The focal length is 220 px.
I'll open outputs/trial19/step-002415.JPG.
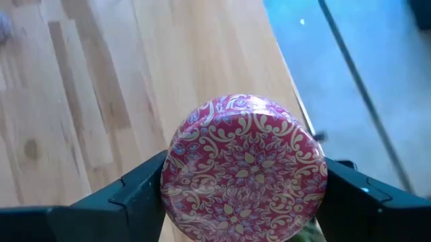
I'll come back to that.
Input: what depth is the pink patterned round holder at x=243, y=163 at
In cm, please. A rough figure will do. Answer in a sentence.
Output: I'd say 7 cm.
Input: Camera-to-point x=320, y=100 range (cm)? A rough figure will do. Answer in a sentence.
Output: I'd estimate 162 cm.
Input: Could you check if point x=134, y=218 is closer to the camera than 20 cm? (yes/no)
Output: yes
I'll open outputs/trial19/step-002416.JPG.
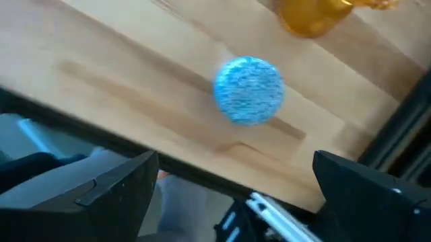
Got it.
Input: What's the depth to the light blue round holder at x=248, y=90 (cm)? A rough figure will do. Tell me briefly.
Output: 19 cm from the camera.
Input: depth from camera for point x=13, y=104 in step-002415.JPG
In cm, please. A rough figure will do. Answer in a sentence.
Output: Its depth is about 35 cm.
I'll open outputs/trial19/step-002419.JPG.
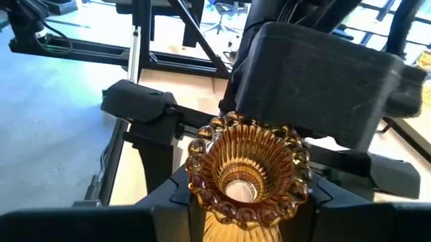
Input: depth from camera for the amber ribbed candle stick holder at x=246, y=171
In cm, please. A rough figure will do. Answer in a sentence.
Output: Its depth is about 8 cm.
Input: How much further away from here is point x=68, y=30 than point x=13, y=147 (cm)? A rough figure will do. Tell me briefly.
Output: Around 110 cm, I think.
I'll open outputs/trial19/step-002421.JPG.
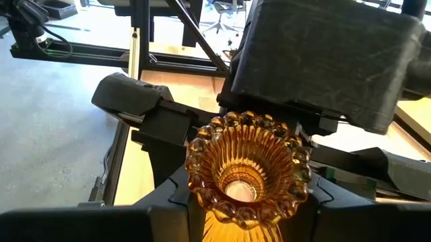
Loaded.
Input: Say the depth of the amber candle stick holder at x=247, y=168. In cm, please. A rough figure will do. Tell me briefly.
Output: Around 7 cm.
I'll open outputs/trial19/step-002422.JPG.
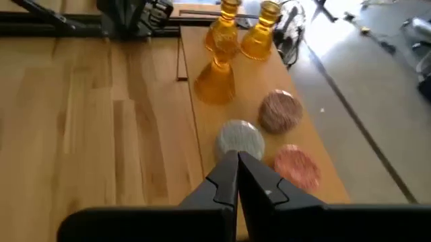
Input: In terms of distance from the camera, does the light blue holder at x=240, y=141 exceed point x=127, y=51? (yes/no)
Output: no
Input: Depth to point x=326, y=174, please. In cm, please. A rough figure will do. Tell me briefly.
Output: Close to 31 cm.
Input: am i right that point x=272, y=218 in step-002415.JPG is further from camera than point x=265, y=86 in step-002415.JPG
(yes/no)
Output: no
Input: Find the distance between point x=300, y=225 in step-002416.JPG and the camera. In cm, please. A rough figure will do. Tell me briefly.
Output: About 27 cm.
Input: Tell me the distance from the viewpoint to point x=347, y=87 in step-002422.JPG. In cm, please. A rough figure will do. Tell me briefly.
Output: 205 cm or so.
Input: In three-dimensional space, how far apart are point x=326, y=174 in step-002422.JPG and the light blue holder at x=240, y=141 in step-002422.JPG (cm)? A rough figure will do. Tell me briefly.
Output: Looks like 14 cm.
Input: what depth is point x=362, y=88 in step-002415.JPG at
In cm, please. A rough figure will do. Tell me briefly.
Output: About 175 cm.
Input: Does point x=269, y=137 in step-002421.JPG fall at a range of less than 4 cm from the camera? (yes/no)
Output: no
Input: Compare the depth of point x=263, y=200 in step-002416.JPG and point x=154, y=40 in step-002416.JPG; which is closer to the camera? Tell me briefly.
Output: Looks like point x=154, y=40 in step-002416.JPG.
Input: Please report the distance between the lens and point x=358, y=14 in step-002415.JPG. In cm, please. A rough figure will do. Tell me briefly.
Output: 192 cm from the camera.
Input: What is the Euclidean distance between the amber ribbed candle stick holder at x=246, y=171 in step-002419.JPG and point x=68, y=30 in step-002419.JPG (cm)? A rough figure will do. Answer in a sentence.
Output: I get 296 cm.
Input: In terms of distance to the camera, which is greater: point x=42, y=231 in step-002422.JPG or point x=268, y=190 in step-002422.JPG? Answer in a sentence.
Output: The farther one is point x=42, y=231 in step-002422.JPG.
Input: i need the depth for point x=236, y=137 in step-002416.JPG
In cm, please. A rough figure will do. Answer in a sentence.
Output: Point x=236, y=137 in step-002416.JPG sits about 25 cm away.
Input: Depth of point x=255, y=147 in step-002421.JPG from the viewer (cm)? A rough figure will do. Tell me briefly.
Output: 7 cm, roughly.
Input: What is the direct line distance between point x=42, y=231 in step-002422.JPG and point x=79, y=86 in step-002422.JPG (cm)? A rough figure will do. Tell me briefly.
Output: About 29 cm.
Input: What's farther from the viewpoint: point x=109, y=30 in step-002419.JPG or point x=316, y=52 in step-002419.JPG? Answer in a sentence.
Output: That would be point x=109, y=30 in step-002419.JPG.
